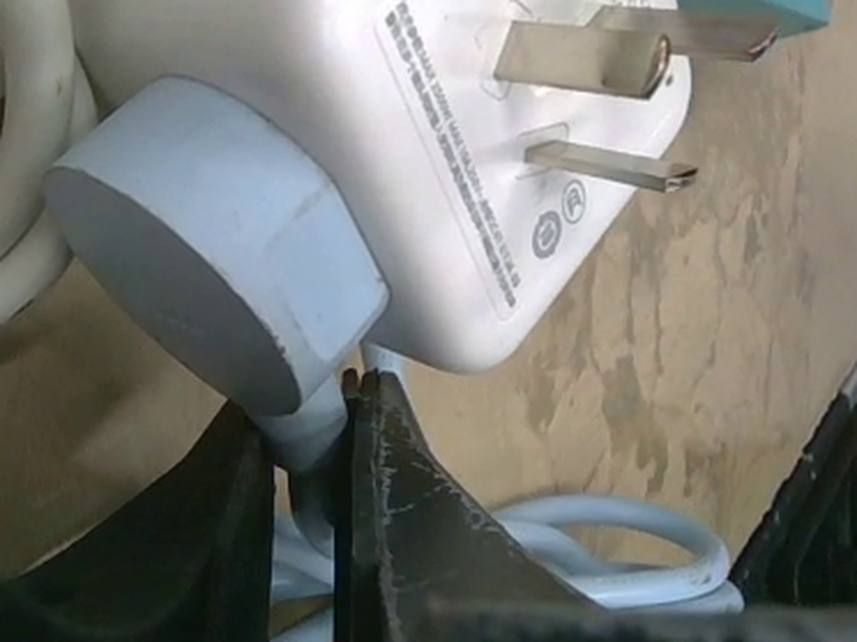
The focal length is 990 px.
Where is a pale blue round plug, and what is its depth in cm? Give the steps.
Position in the image: (215, 240)
Edge pixels: (108, 125), (343, 359)
Apparent size = √((343 - 108)² + (359 - 125)²) = 332 px
Actual size ≈ 3.3 cm
Depth = focal length × actual size / apparent size = 990 × 3.3 / 332 = 9.8 cm
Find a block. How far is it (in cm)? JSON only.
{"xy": [422, 10], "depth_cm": 9.2}
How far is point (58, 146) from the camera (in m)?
0.111
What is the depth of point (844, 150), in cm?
49.7
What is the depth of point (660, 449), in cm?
30.6
